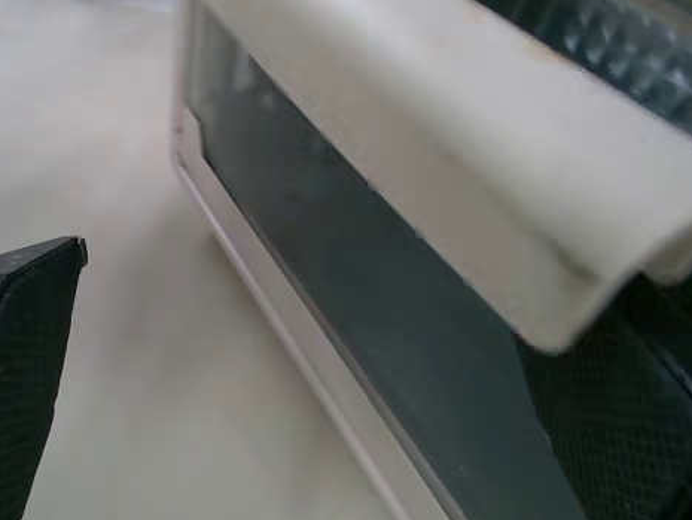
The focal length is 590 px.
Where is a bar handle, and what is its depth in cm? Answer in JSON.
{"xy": [451, 111], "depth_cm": 7.3}
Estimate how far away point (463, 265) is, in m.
0.076
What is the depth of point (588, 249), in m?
0.064
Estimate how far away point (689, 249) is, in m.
0.064
